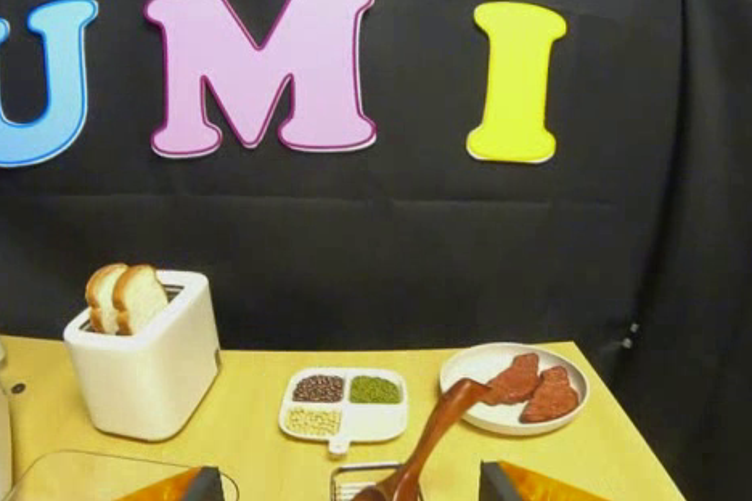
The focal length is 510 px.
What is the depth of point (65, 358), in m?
0.73
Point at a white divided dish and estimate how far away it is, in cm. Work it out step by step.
Location: (367, 421)
Opposite edges: (278, 411), (407, 411)
Size in pixels = 407 − 278 = 129 px
Real size ≈ 15.7 cm
Distance = focal length × real size ÷ size in pixels = 510 × 15.7 ÷ 129 = 62.1 cm
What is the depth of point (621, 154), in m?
0.79
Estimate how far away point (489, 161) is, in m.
0.79
